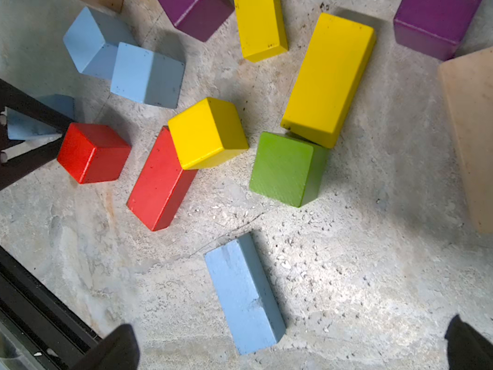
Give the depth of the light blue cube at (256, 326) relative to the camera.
0.183 metres

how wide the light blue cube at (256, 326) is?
0.032 metres

